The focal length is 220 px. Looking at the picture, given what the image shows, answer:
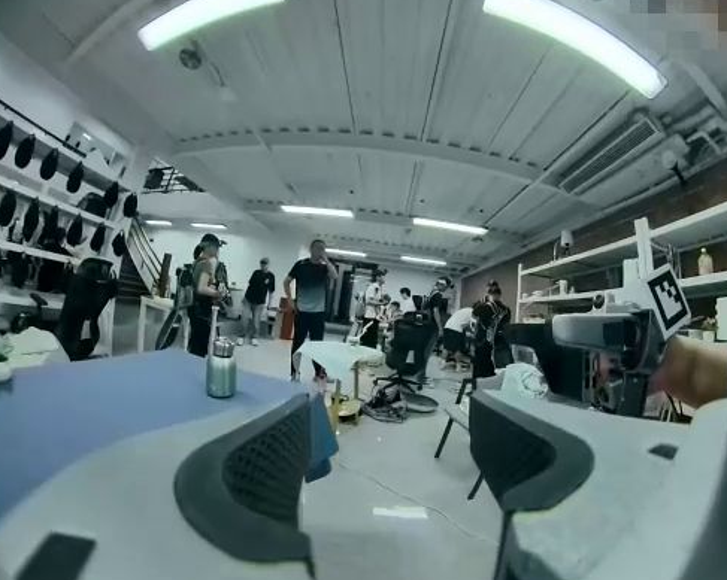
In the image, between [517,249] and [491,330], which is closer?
[491,330]

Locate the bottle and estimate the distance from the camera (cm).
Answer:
(221, 369), 48.4 cm

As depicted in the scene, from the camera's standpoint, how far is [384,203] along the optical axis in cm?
377.2

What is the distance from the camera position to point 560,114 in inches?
46.36

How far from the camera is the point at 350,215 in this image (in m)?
3.501

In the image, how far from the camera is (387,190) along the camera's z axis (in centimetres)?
329.0

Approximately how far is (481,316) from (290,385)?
2598mm

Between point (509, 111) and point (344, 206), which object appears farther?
point (344, 206)

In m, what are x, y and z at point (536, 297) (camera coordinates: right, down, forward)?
(2.254, 0.107, 2.449)

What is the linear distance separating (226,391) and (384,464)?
4.463 feet

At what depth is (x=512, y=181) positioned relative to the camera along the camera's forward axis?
234.0 centimetres

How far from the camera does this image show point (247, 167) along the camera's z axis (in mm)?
3079

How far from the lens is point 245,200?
14.083 ft

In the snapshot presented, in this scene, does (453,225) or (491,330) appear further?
(453,225)

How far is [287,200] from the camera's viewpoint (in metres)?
4.157

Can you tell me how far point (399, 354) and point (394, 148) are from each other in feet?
7.704

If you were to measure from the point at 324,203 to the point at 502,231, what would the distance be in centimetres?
351.4

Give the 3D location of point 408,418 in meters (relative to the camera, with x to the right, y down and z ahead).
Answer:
(0.423, 1.290, 2.046)
